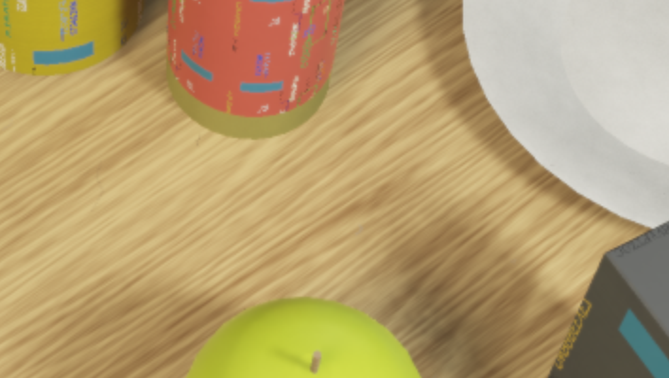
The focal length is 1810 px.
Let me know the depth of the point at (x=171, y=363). Around 61.7 centimeters
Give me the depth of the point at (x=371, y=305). Around 63.7 centimeters
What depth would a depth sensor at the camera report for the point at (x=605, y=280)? Around 55.8 centimeters
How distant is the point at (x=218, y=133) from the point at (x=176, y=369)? Around 9.8 centimeters
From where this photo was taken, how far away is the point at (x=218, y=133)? Around 66.8 centimeters
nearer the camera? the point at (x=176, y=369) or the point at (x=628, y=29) The point at (x=176, y=369)
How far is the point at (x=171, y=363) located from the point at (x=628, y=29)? Around 22.7 centimeters
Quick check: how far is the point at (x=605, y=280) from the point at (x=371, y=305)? Around 10.6 centimeters
